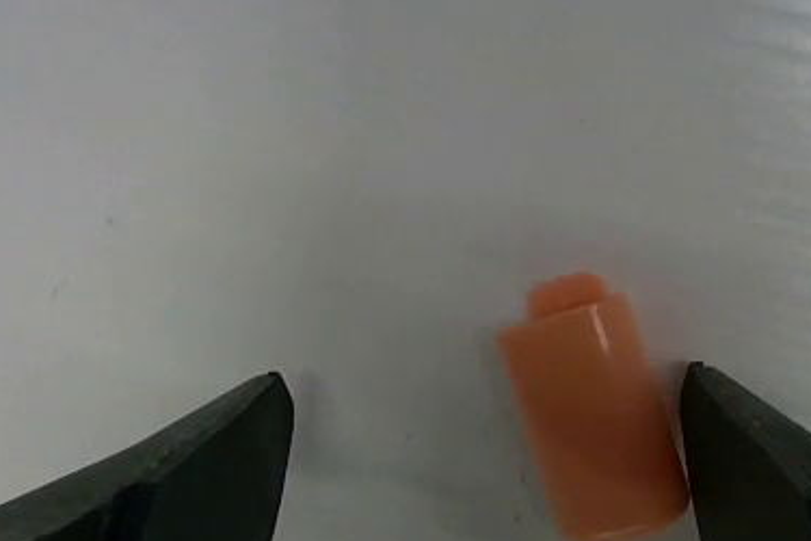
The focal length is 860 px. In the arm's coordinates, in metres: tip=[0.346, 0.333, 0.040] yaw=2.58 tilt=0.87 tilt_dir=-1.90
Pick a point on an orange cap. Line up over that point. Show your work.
Orange cap: pixel (593, 414)
Spot straight below the gripper: (502, 382)
Offset right in the image ≈ 0.019 m
Offset up in the image ≈ -0.004 m
Image right, in the arm's axes = (cos(yaw), sin(yaw)) = (cos(2.58), sin(2.58)) = (-0.846, 0.533)
Image up, in the arm's axes = (-sin(yaw), cos(yaw)) = (-0.533, -0.846)
Move = offset right × image right + offset up × image up = 0.019 × (-0.846, 0.533) + (-0.004) × (-0.533, -0.846) = (-0.014, 0.014) m
Target = tip + move = (0.346, 0.333) + (-0.014, 0.014) = (0.332, 0.347) m
Length of the move = √((-0.014)² + 0.014²) = 0.01980 m
Lined up already (within 0.02 m)? 0.01980 < 0.02, so yes
